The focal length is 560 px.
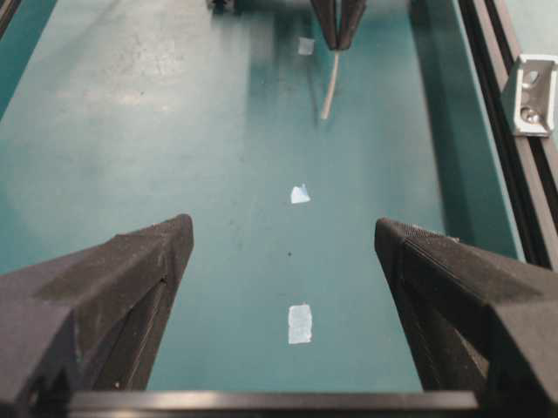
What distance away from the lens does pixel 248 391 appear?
22.6cm

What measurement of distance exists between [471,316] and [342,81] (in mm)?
263

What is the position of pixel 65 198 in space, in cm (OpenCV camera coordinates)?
(-10.4, -0.4, 28.2)

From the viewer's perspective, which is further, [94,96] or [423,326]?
[94,96]

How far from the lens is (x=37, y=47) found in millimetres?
355

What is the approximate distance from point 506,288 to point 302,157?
210 mm

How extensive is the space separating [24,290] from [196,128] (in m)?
0.222

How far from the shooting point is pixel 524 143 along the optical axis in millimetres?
263

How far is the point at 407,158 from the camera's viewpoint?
303 mm

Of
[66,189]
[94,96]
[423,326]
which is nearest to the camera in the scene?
[423,326]

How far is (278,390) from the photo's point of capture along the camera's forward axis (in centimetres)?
22.5

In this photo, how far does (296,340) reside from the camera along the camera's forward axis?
9.36 inches

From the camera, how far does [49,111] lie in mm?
319

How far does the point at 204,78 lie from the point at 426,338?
248mm

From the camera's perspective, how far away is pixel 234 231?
27.2cm

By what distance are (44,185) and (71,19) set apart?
14.6cm

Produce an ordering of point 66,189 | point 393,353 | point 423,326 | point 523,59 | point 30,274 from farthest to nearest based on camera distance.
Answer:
1. point 66,189
2. point 523,59
3. point 393,353
4. point 423,326
5. point 30,274

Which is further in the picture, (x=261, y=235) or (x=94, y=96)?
(x=94, y=96)

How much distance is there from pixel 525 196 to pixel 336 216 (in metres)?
0.087

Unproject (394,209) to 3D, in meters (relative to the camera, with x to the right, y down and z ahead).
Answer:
(0.063, 0.002, 0.282)

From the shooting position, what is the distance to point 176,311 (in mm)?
245

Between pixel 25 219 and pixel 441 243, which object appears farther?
pixel 25 219

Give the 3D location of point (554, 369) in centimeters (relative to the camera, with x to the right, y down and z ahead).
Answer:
(4.4, 2.6, 8.6)
